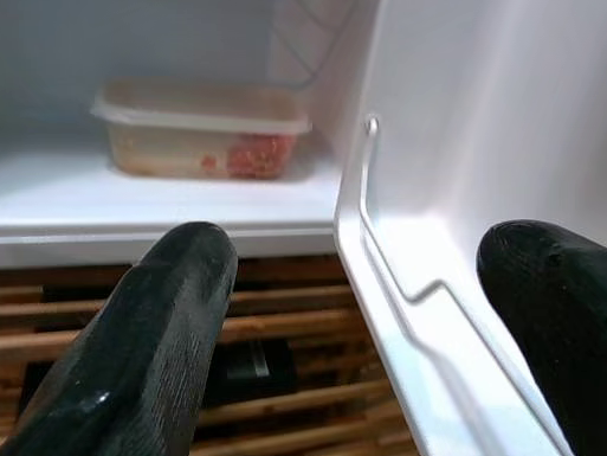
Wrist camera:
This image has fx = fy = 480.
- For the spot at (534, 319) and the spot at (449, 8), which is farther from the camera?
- The spot at (449, 8)
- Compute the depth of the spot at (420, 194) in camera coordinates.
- 30.8 centimeters
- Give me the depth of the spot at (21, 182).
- 38.9 centimeters
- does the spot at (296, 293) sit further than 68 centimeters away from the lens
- No
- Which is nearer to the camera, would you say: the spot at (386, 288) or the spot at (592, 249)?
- The spot at (592, 249)
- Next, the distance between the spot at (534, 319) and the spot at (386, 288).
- 16.9 centimeters
